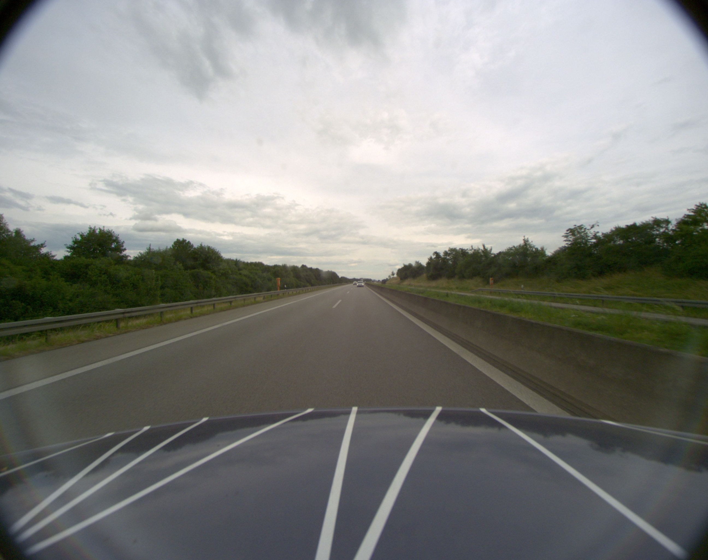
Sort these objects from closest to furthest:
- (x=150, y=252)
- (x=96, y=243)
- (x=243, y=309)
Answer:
(x=243, y=309) → (x=96, y=243) → (x=150, y=252)

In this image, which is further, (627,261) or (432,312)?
(627,261)

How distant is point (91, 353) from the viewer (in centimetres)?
635

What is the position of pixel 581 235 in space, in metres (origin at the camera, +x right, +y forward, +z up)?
(23.30, 25.60, 4.90)

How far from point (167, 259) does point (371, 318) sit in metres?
45.9

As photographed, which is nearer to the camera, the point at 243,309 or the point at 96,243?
the point at 243,309

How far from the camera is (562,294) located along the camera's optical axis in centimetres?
2363

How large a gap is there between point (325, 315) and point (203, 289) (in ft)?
133

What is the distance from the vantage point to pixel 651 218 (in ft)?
65.1

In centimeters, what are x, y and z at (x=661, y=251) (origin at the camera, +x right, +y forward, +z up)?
(2392, 1940, 246)

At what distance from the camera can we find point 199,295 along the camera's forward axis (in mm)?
39463

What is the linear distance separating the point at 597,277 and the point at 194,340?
105 feet

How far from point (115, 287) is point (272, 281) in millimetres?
50447

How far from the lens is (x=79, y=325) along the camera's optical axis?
7355 mm

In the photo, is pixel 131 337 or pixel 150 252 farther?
pixel 150 252

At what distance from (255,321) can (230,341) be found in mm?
3783

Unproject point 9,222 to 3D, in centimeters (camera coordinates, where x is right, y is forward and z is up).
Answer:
(-3956, 2840, 685)

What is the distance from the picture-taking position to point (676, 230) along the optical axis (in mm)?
18531

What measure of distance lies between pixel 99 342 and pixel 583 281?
1346 inches

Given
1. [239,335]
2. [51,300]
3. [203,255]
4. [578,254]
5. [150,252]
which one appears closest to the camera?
[239,335]

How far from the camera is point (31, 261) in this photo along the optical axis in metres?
28.5

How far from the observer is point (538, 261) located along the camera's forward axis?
1203 inches

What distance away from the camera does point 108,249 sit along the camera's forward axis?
123 feet
